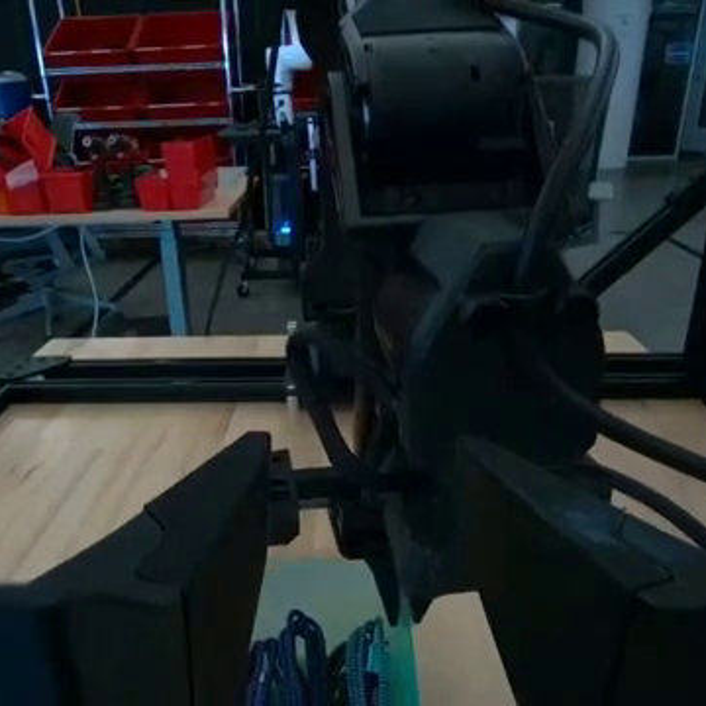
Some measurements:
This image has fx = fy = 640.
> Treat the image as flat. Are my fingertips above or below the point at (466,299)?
Below
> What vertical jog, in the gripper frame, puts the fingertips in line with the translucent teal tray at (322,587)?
Down: 18.6 centimeters
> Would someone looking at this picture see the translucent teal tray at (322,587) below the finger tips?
Yes
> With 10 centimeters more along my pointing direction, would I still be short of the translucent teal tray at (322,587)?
Yes
